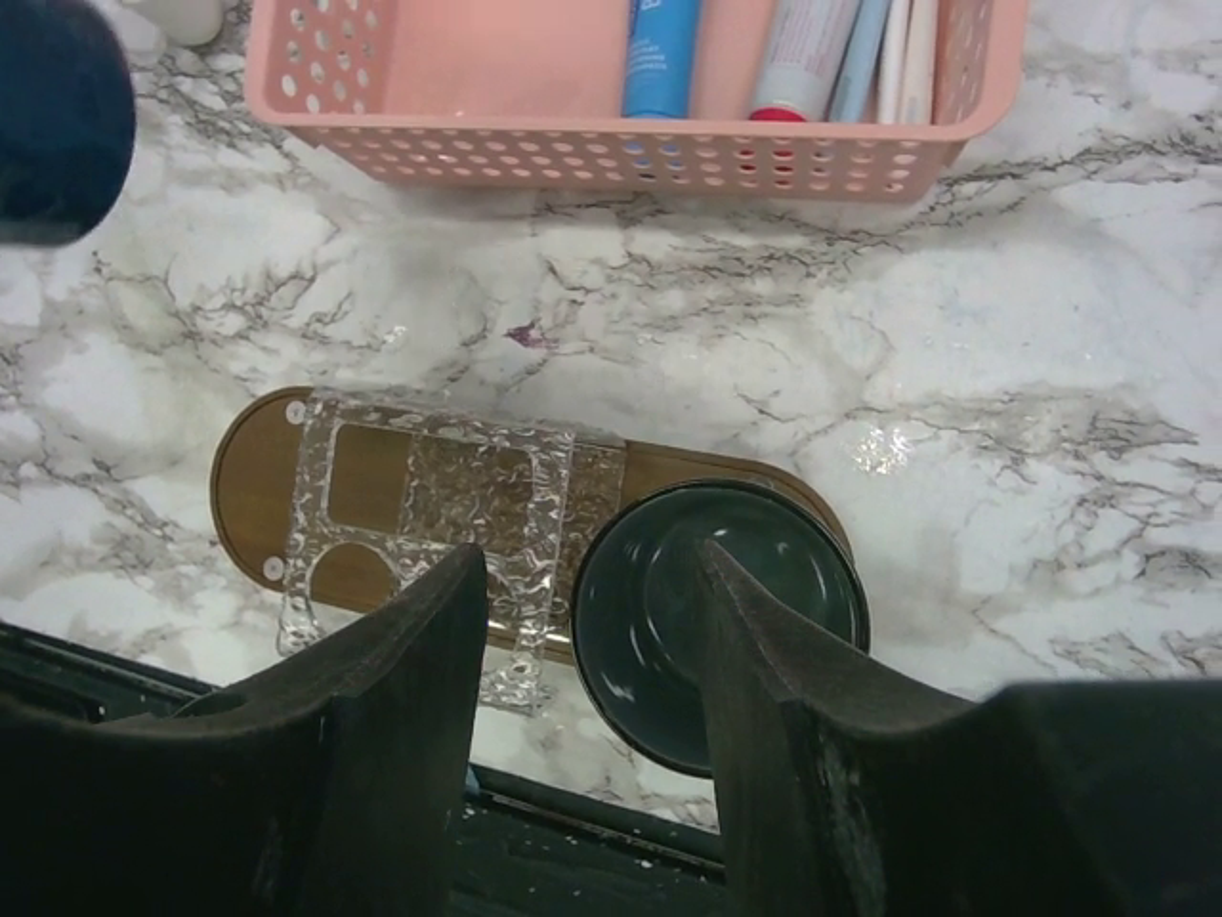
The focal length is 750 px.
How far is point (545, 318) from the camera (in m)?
0.363
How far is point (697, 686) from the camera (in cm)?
28.7
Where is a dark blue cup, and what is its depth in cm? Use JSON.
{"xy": [65, 81], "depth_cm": 20.1}
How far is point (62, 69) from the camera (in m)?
0.200
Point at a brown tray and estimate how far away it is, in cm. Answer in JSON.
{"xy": [256, 453], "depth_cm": 36.6}
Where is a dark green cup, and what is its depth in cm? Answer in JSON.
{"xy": [638, 606], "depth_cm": 28.3}
